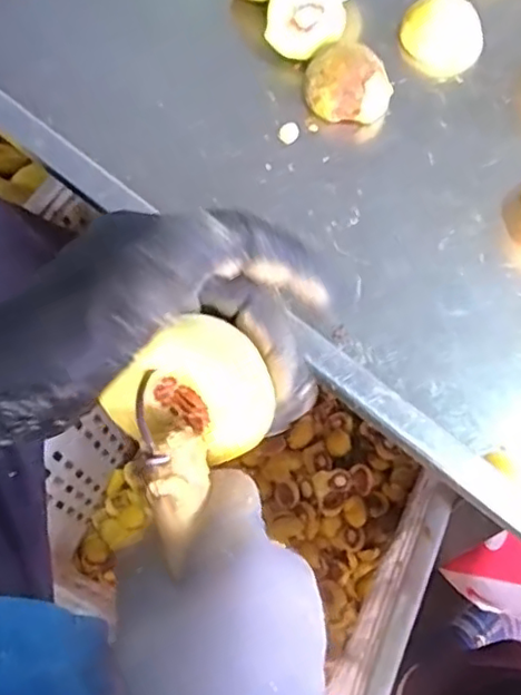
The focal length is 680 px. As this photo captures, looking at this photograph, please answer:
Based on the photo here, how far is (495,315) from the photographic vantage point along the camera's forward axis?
477 millimetres

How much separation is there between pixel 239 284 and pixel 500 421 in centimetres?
26.3

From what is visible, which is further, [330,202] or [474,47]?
[474,47]

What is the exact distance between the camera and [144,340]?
0.706ft

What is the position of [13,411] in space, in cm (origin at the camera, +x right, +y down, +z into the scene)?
(-8.3, 2.2, 23.5)

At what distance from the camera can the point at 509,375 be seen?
0.461 m

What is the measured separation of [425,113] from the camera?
0.557 meters

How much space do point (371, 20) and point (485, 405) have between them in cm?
36.5

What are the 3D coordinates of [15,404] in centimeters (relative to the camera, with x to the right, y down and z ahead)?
(-8.2, 1.9, 23.3)

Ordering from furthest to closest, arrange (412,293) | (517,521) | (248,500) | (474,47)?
(474,47) → (412,293) → (517,521) → (248,500)

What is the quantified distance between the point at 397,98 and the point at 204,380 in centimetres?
39.4

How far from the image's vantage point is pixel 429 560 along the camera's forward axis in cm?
52.7

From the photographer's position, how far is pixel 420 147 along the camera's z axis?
0.541 meters

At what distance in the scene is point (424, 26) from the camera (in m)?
0.573

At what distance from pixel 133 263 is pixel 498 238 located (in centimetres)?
37.3

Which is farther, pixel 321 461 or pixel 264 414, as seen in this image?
pixel 321 461

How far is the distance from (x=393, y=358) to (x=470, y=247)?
10.8 cm

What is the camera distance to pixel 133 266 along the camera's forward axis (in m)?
0.205

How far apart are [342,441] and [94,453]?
269mm

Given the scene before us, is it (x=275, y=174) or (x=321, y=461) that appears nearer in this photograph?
(x=275, y=174)

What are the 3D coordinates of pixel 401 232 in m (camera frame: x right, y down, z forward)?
(0.106, -0.086, 0.509)

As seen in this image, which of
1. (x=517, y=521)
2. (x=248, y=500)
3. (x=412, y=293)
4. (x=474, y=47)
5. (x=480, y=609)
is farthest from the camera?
(x=480, y=609)

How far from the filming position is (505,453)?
0.438 meters
